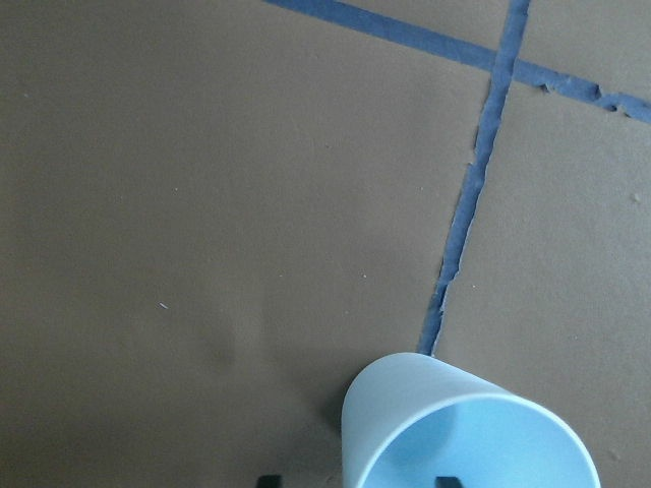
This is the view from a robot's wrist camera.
What is the depth value of the spot at pixel (460, 61), in m? Answer in JSON. -> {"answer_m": 0.213}
Under 0.1 m from the camera, the spot at pixel (495, 306)? Answer in JSON. -> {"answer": false}
Let me check the distance from the spot at pixel (495, 306) to the spot at pixel (261, 294). I need it in m. Answer in JSON. -> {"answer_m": 0.108}
Estimate the distance between the camera and the spot at pixel (593, 45). I need it in m. Answer in JSON. -> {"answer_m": 0.219}
How far does the camera sit from the spot at pixel (18, 252), in m? Answer in JSON. -> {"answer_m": 0.199}
From this vantage point, how far off is the spot at pixel (239, 408), in m? Answer in JSON. -> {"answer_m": 0.211}
depth from camera for the spot at pixel (223, 96)
I need it in m. Answer in JSON. -> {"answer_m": 0.204}
depth from camera for the spot at pixel (261, 294)
I need it in m. Answer in JSON. -> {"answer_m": 0.210}
